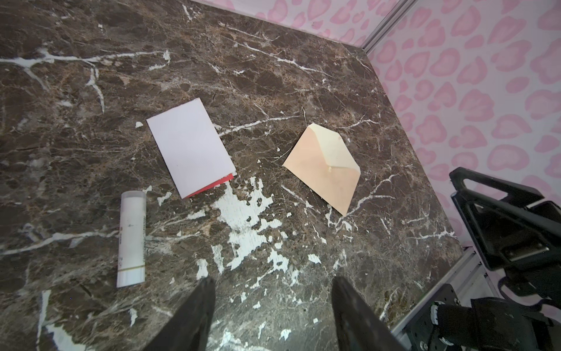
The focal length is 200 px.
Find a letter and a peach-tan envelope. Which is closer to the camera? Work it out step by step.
Letter: at (191, 148), depth ≈ 29.3 cm
Peach-tan envelope: at (324, 165), depth ≈ 40.4 cm
Compare the depths: 29.3 < 40.4
Closer to the camera: letter
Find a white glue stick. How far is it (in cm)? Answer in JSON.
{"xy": [131, 238], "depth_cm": 21.8}
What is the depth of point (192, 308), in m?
0.072
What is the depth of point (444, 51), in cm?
59.0
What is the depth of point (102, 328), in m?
0.202
